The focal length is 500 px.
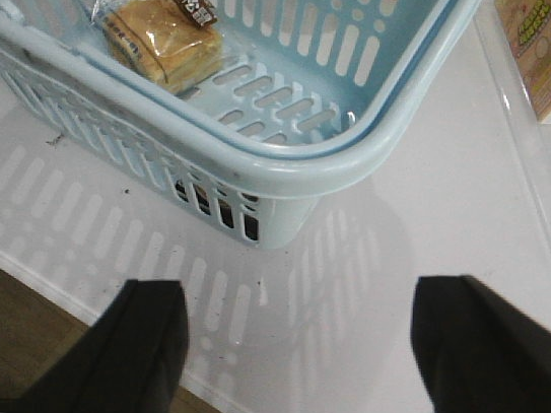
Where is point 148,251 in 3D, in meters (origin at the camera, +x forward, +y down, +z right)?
(0.375, 0.033, -0.093)

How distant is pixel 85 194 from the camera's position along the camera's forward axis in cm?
39.0

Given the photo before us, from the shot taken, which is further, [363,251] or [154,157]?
[363,251]

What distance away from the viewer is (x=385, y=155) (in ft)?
0.724

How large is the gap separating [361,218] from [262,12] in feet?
0.639

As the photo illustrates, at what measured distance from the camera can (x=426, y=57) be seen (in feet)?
0.763

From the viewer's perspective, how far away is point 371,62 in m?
0.406

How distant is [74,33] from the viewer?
1.422 ft

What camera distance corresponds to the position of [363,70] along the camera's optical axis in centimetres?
41.5

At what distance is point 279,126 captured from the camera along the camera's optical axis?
16.63 inches

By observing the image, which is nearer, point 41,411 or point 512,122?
point 41,411

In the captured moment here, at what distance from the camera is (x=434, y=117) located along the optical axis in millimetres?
449

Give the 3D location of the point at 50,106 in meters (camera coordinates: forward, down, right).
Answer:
(0.350, -0.070, -0.156)

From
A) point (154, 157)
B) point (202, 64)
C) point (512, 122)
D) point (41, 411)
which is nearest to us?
point (41, 411)

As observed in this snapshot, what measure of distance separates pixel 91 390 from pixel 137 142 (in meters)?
0.235

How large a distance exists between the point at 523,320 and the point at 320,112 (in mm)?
359

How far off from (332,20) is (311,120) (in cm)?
8.3

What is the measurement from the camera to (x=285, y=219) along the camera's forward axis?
309 mm

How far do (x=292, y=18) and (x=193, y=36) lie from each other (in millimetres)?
87

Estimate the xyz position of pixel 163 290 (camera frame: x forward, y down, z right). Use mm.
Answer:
(108, 18, -24)

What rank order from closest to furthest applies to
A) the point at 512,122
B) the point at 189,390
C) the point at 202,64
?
the point at 189,390, the point at 202,64, the point at 512,122

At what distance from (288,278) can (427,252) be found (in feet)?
0.368
